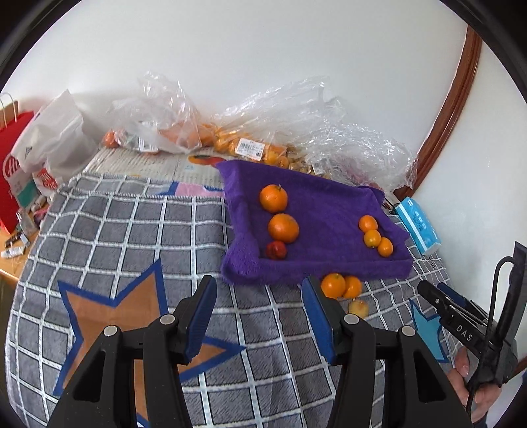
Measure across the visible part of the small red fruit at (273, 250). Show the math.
Actual size ≈ 2.4 cm
Edge pixels: (266, 250), (286, 250)
Size in the image = 286 - 266 = 20 px
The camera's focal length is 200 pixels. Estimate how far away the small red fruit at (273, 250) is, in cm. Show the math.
Depth = focal length × actual size / size in the image = 200 × 2.4 / 20 = 24.0 cm
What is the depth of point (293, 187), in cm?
37.2
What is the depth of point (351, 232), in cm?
34.6
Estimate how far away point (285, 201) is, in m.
0.297
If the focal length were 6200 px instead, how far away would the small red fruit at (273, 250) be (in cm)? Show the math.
Depth = focal length × actual size / size in the image = 6200 × 2.4 / 20 = 744.0 cm
